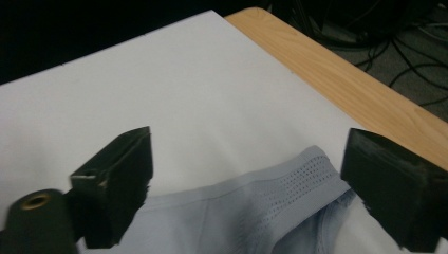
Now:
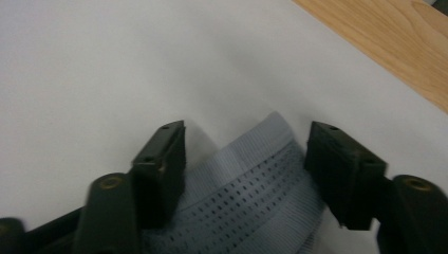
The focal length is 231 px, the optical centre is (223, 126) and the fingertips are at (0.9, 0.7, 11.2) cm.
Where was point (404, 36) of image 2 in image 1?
[408, 129]
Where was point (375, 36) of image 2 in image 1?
[386, 126]
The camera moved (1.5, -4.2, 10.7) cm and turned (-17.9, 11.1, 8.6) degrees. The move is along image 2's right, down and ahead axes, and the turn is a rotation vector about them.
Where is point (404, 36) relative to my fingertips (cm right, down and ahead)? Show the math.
Match in image 1: (408, 129)
Lens distortion: small
With the camera's turn undone = (408, 129) rotated by (17.9, -11.1, -8.6) degrees = (345, 36)
Shift in x = 345 - 404 = -59 px
Pixels from centre = 345 - 223 = 122 px
Depth = (focal length * move right - pixels from centre * move ahead) / shift = (231 * 1.5 - 122 * 10.7) / (-59) = (346.5 - 1305.4) / (-59) = -958.9 / (-59) = 16.3 cm
Right of the camera = (x - centre x) * depth / focal length = (404 - 223) * 16.3 / 231 = 12.8 cm
Down from the camera = (y - centre y) * depth / focal length = (36 - 126) * 16.3 / 231 = -6.4 cm
Offset = (right, down, depth) - fingertips = (12.8, -6.4, 16.3) - (0.9, 0.7, 11.2) = (11.9, -7.1, 5.1) cm
Is that point where the fingertips would close? no
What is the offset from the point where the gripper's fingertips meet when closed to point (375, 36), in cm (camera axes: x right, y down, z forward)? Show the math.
Match in image 1: (386, 126)
Lens distortion: small
With the camera's turn undone = (386, 126) rotated by (17.9, -11.1, -8.6) degrees = (327, 35)
Shift in x = 327 - 375 = -48 px
Pixels from centre = 327 - 223 = 104 px
Depth = (focal length * move right - pixels from centre * move ahead) / shift = (231 * 1.5 - 104 * 10.7) / (-48) = (346.5 - 1112.8) / (-48) = -766.3 / (-48) = 16.0 cm
Right of the camera ≈ 10.7 cm
Down from the camera ≈ -6.3 cm
Offset = (right, down, depth) - fingertips = (10.7, -6.3, 16.0) - (0.9, 0.7, 11.2) = (9.8, -7.0, 4.8) cm
Is that point where the fingertips would close? no
